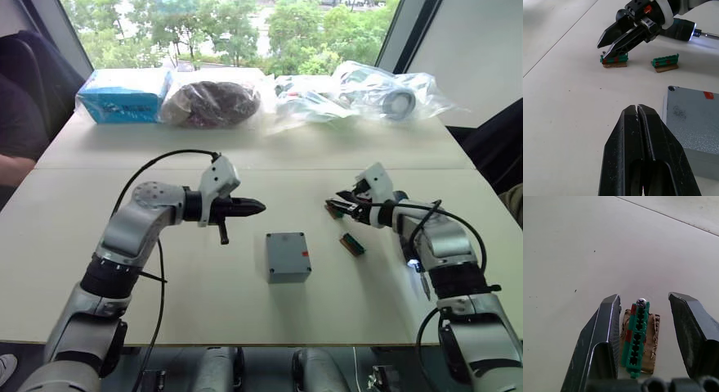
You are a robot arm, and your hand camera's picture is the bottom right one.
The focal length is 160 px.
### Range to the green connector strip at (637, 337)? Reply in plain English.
97 millimetres.

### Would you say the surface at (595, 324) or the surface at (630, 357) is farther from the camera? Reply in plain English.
The surface at (630, 357).

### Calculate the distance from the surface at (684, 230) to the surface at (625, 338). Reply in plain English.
I'd say 122 millimetres.

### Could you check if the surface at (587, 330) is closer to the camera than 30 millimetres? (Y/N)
N

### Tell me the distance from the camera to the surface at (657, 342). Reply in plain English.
It's about 102 millimetres away.

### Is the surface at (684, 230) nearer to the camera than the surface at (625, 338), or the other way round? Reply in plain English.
The surface at (625, 338) is closer to the camera.

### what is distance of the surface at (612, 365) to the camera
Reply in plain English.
64 millimetres.

